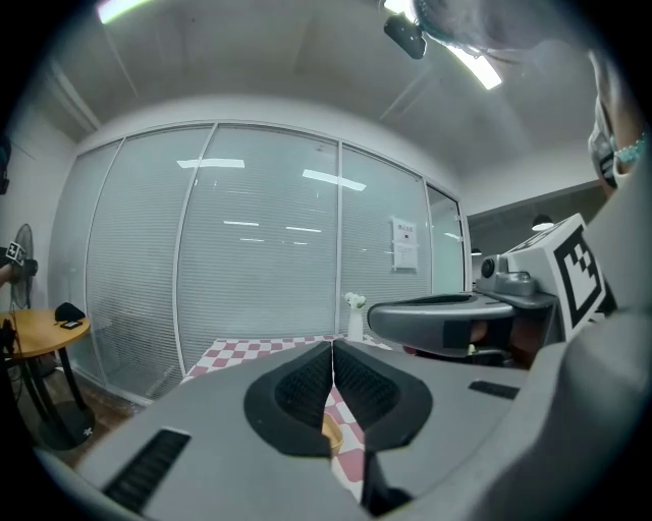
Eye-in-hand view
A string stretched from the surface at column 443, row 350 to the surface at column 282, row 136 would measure 1.508 meters.
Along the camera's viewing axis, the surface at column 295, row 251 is 0.999 meters out.
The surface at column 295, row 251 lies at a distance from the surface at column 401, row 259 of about 0.918 meters.
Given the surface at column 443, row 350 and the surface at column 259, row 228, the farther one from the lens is the surface at column 259, row 228.
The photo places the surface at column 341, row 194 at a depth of 1.139 meters.
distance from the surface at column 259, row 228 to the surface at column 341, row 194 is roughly 0.669 meters
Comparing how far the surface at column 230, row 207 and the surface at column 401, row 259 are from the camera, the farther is the surface at column 401, row 259.
